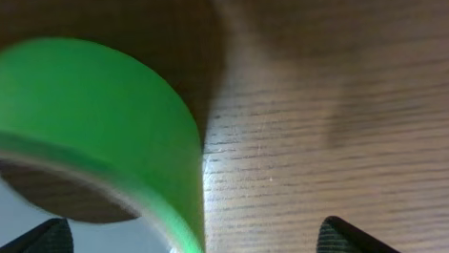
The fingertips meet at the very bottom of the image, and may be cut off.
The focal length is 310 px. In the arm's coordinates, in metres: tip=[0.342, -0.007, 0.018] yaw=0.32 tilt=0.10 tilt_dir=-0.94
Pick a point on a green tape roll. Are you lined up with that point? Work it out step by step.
Green tape roll: pixel (61, 105)
Going straight down, the gripper lands at: (192, 241)
Error right in the picture ≈ -0.026 m
Error up in the picture ≈ 0.051 m
Picture right, in the arm's axes = (cos(yaw), sin(yaw)) = (cos(0.32), sin(0.32)) = (0.949, 0.315)
Picture up, in the arm's axes = (-sin(yaw), cos(yaw)) = (-0.315, 0.949)
Move = error right · picture right + error up · picture up = -0.026 · (0.949, 0.315) + 0.051 · (-0.315, 0.949) = (-0.041, 0.040) m
Target = tip + move = (0.342, -0.007) + (-0.041, 0.040) = (0.301, 0.033) m
Distance to move = √((-0.041)² + 0.040²) = 0.057 m
Lined up (within 0.02 m)? 0.057 ≥ 0.02, so no
